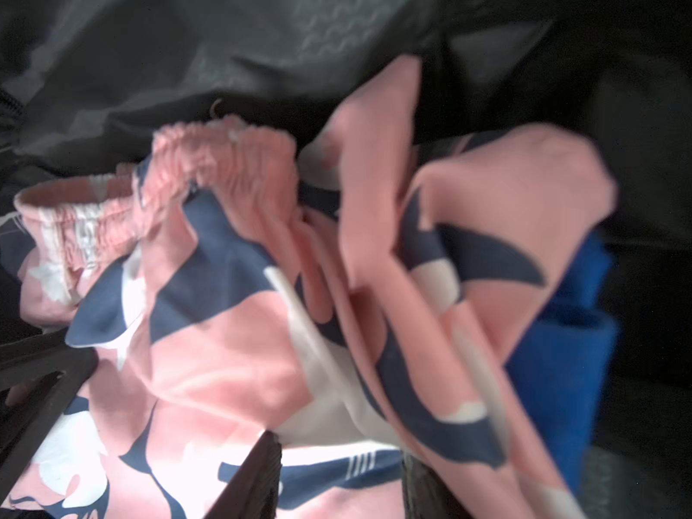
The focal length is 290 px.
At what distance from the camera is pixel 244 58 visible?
3.99 inches

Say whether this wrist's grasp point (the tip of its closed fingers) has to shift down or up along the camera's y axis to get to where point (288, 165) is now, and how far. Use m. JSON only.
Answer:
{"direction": "up", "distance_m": 0.084}

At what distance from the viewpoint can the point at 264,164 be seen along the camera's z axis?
90 millimetres

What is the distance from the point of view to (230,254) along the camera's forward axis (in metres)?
0.082

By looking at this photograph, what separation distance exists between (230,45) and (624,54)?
4.41 inches

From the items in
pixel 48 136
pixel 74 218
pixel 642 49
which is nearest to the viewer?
pixel 642 49

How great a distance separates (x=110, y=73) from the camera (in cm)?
12.2

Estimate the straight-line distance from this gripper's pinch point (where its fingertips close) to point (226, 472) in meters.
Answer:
0.036

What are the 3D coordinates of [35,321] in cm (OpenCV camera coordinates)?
(-16.1, 3.0, 14.3)

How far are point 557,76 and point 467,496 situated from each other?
0.347ft

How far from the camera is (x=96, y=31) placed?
12.0 cm

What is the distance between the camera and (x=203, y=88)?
11.0 cm

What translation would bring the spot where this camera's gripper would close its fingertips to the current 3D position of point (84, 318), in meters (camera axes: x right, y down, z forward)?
(-0.099, -0.034, 0.020)

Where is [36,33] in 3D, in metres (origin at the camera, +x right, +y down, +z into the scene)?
(-0.140, -0.096, 0.133)

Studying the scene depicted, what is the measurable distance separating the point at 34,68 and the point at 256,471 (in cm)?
21.7

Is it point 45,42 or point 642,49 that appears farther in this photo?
point 45,42

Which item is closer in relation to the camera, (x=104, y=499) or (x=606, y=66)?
(x=606, y=66)

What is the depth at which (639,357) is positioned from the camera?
3.37 inches

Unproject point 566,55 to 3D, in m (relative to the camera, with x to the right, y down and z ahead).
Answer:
(0.060, -0.052, 0.087)

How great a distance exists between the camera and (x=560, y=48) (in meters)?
0.087

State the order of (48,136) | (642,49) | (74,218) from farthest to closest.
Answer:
(48,136), (74,218), (642,49)

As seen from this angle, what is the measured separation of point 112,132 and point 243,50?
3.30 inches

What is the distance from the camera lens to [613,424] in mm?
87

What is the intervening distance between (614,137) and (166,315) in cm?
13.4

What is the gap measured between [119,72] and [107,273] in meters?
0.077

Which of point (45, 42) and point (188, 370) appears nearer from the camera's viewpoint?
point (188, 370)

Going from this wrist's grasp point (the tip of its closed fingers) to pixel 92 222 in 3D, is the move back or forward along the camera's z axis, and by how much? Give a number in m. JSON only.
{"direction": "forward", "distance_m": 0.029}
